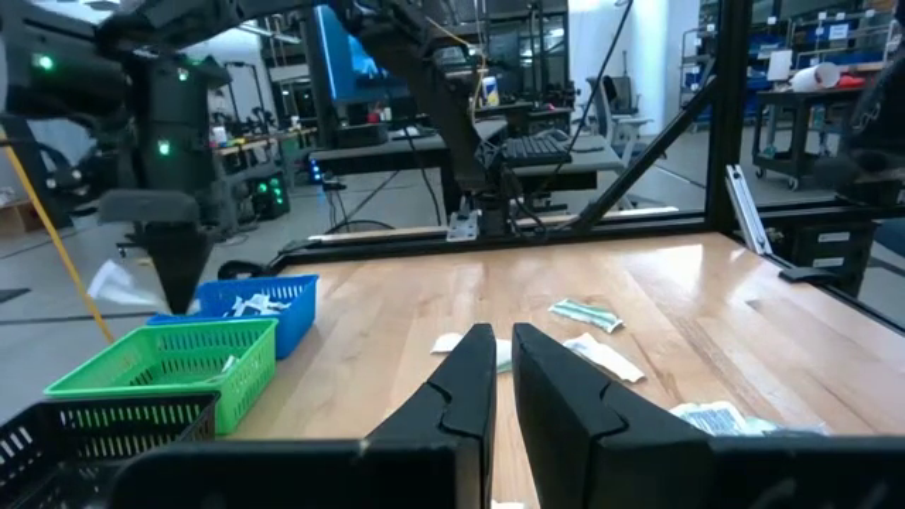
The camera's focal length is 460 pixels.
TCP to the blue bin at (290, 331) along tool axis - 33.3 cm
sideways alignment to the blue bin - left 18.7 cm
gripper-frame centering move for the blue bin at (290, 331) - left 18.7 cm and down 18.2 cm
